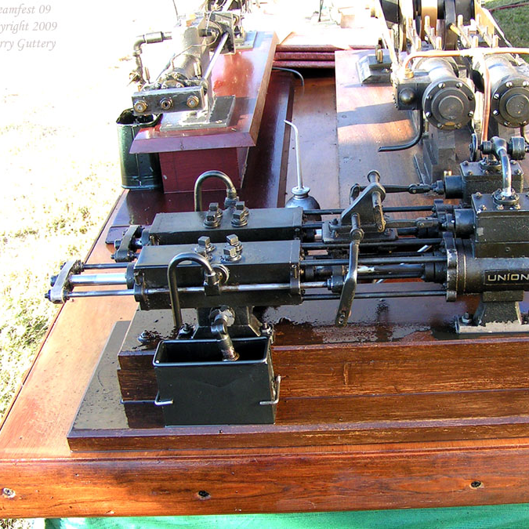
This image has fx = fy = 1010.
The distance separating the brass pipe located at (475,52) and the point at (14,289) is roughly 85.9 centimeters.
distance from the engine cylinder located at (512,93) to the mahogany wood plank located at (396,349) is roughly 38.8 centimeters
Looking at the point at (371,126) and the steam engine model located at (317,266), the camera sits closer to the steam engine model located at (317,266).
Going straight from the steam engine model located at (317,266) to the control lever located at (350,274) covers 5.0 centimeters.
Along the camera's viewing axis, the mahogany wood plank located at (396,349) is 96.3 centimeters out.
